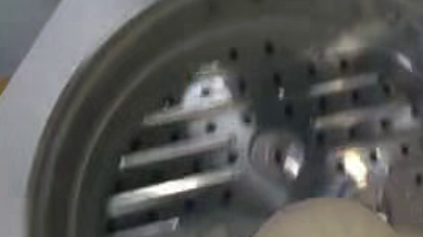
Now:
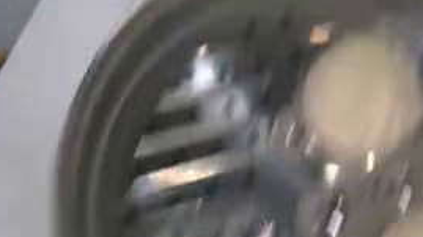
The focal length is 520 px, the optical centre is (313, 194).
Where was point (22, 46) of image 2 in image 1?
[27, 67]
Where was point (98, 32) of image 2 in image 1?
hidden
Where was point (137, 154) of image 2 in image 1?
[120, 169]
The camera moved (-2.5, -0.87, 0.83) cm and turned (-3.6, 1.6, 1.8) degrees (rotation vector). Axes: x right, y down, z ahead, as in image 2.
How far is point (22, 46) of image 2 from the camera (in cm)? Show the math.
In image 1: (27, 67)
Lens distortion: small
With the camera's turn undone = (27, 67) rotated by (3.6, -1.6, -1.8) degrees = (-2, 39)
Parallax in x = -2 − 22 = -24 px
Pixels from centre = -2 − 313 = -315 px
Depth = (focal length × move right − pixels from centre × move ahead) / parallax = (520 × (-2.5) − (-315) × 0.83) / (-24) = (-1300 − (-261.45)) / (-24) = -1038.55 / (-24) = 43.3 cm
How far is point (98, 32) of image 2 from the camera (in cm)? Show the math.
In image 1: hidden, so can't triangulate
Estimated depth ≈ 45.2 cm
